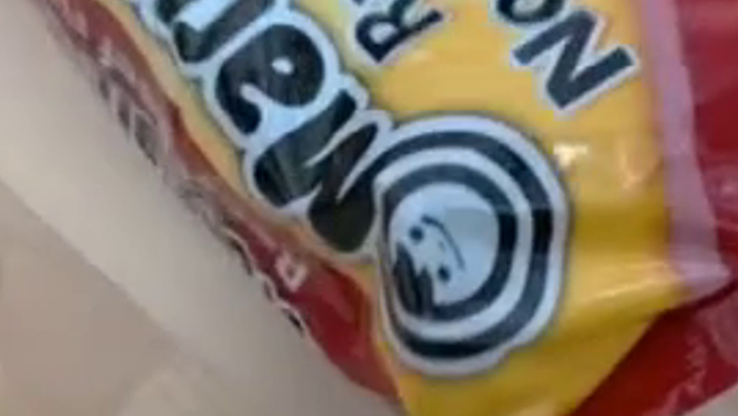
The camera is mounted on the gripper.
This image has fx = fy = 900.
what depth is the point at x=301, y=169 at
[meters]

0.086 m.

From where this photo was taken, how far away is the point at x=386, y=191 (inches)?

3.3 in.

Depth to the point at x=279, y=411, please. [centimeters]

12.8 cm.

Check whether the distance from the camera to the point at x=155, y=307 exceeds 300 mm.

Nope.

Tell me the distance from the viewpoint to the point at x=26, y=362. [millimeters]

129 mm.

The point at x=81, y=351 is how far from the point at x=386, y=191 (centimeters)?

6.8 cm.

